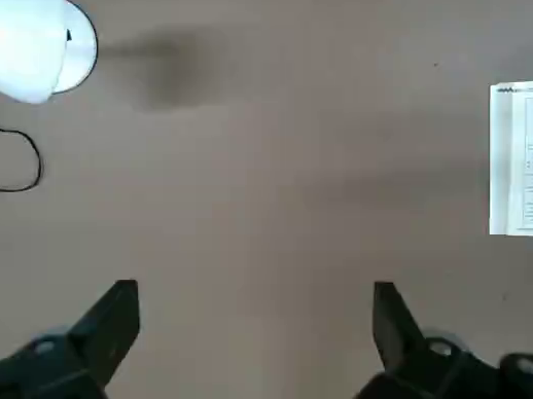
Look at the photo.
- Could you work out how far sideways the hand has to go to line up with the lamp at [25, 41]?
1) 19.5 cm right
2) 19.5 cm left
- 2)
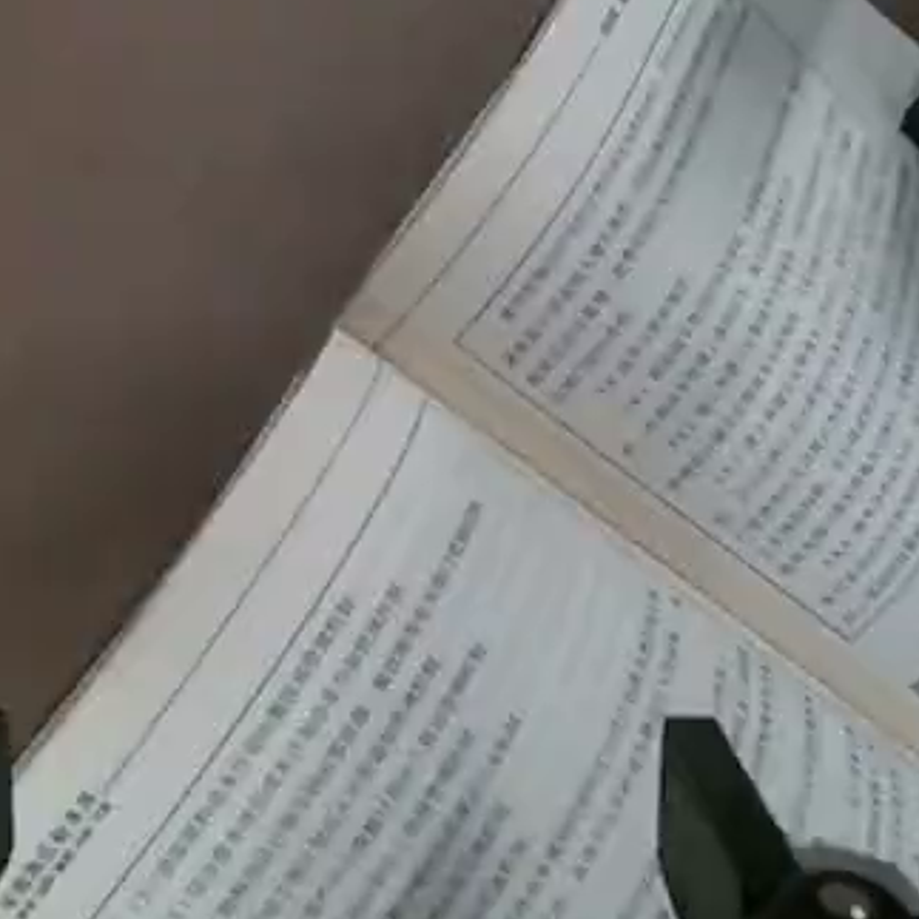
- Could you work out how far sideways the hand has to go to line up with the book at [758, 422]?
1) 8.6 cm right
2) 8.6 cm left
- 1)
